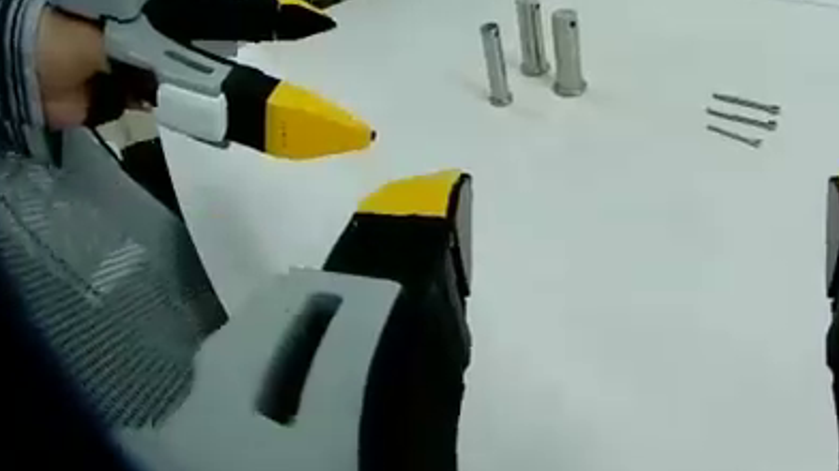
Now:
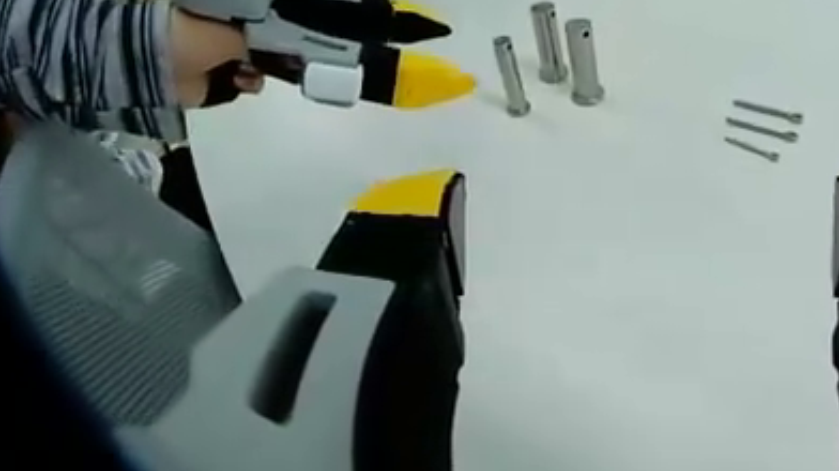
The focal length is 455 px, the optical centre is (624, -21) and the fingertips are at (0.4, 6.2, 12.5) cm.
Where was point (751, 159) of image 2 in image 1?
[734, 145]
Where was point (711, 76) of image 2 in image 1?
[691, 72]
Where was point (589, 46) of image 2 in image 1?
[575, 37]
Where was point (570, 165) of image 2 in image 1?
[556, 151]
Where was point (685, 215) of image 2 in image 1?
[673, 197]
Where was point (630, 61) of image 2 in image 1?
[610, 58]
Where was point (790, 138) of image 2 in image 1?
[770, 126]
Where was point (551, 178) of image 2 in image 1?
[537, 163]
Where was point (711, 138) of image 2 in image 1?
[693, 127]
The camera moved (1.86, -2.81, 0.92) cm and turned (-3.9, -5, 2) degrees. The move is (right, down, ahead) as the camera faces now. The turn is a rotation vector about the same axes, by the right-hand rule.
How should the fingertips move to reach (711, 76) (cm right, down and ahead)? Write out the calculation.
Match in image 1: (691, 72)
Lens distortion: small
Without the rotation = (691, 72) rotated by (3.9, 5, -2) degrees = (734, 38)
Shift in y = 38 - 76 = -38 px
Pixels from centre = 38 - (-21) = 59 px
Depth = (focal length * move down - pixels from centre * move ahead) / shift = (455 * (-2.81) - 59 * 0.92) / (-38) = (-1278.55 - 54.28) / (-38) = -1332.83 / (-38) = 35.1 cm
Right of the camera ~ 6.9 cm
Down from the camera ~ 7.6 cm
Offset = (right, down, depth) - fingertips = (6.9, 7.6, 35.1) - (0.4, 6.2, 12.5) = (6.5, 1.4, 22.6) cm
Is that point where the fingertips would close? no
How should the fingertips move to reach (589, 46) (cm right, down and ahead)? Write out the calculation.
Match in image 1: (575, 37)
Lens distortion: small
Without the rotation = (575, 37) rotated by (3.9, 5, -2) degrees = (617, 6)
Shift in y = 6 - 46 = -40 px
Pixels from centre = 6 - (-21) = 27 px
Depth = (focal length * move down - pixels from centre * move ahead) / shift = (455 * (-2.81) - 27 * 0.92) / (-40) = (-1278.55 - 24.84) / (-40) = -1303.39 / (-40) = 32.6 cm
Right of the camera = (x - centre x) * depth / focal length = (589 - 624) * 32.6 / 455 = -2.5 cm
Down from the camera = (y - centre y) * depth / focal length = (46 - (-21)) * 32.6 / 455 = 4.8 cm
Offset = (right, down, depth) - fingertips = (-2.5, 4.8, 32.6) - (0.4, 6.2, 12.5) = (-2.9, -1.4, 20.1) cm
Is that point where the fingertips would close? no
